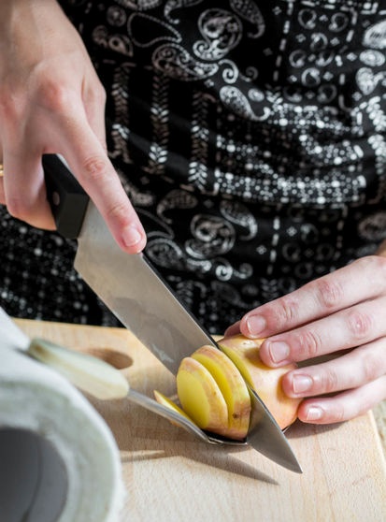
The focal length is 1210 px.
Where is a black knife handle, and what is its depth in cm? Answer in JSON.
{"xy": [64, 196], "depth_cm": 68.6}
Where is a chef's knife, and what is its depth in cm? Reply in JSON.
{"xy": [143, 295], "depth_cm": 68.9}
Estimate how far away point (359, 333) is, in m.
0.683
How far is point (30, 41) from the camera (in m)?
0.713
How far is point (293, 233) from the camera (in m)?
0.808
